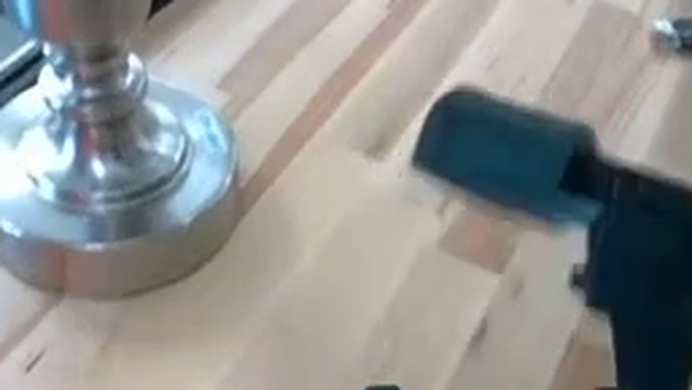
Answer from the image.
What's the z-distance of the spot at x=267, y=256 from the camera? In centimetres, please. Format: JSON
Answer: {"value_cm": 44.8}
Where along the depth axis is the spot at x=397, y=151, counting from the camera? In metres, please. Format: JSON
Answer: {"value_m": 0.512}
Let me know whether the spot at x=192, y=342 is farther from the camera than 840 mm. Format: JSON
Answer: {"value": false}
